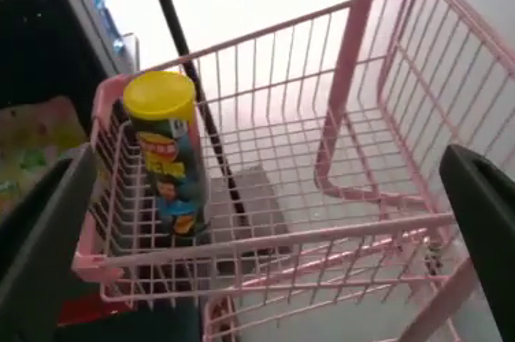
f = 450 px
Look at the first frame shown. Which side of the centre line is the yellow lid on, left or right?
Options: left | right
left
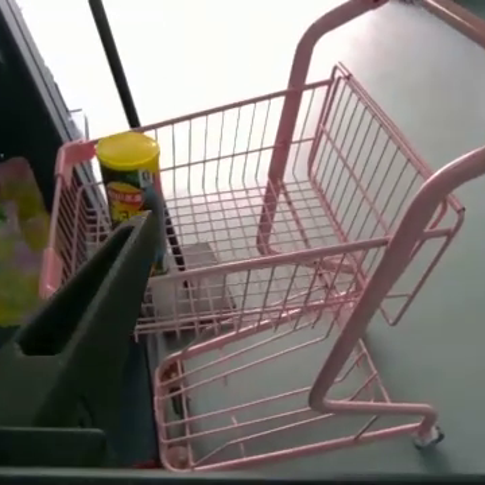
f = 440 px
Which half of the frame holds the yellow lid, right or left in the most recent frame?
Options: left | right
left
